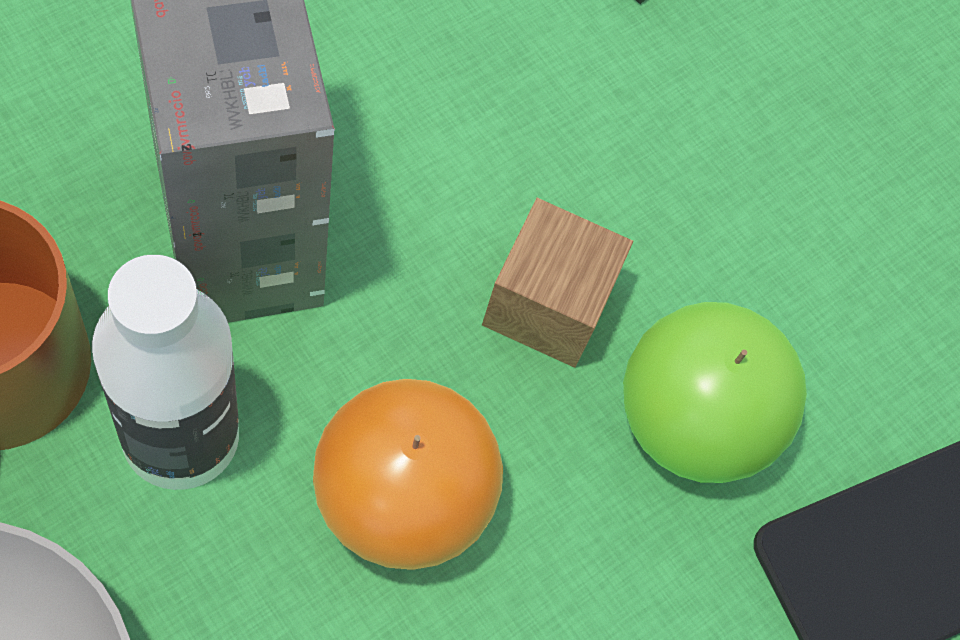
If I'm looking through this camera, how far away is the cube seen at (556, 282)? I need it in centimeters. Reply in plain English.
It's about 63.7 centimeters away.

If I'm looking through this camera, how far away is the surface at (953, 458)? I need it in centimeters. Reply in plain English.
It's about 67.0 centimeters away.

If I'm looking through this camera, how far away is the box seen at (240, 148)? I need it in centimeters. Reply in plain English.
It's about 52.2 centimeters away.

